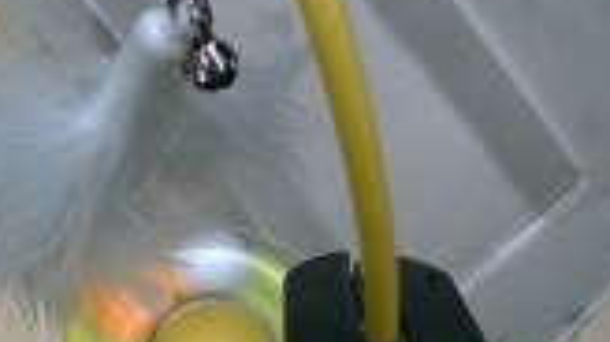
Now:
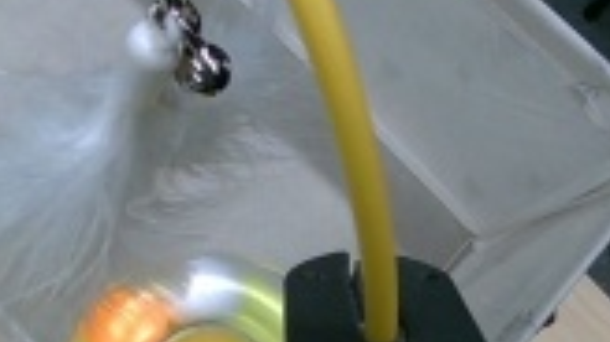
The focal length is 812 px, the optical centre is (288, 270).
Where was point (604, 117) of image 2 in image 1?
out of view
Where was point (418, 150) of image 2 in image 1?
[539, 84]
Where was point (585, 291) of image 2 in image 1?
out of view
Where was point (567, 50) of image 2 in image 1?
out of view
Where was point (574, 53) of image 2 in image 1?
out of view
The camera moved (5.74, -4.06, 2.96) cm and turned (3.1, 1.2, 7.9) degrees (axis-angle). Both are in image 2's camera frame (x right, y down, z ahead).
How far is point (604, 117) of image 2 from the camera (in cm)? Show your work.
Same point in image 1: out of view, so can't triangulate
Estimated depth ≈ 39.5 cm
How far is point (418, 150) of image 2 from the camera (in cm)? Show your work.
Same point in image 1: (539, 84)
Lens distortion: small
Without the rotation = (539, 84) rotated by (-3.1, -1.2, -7.9) degrees = (493, 100)
Shift in x = 493 − 418 = 75 px
Pixels from centre = 493 − 288 = 205 px
Depth = (focal length × move right − pixels from centre × move ahead) / shift = (812 × 5.74 − 205 × 2.96) / 75 = (4660.88 − 606.8) / 75 = 4054.08 / 75 = 54.1 cm
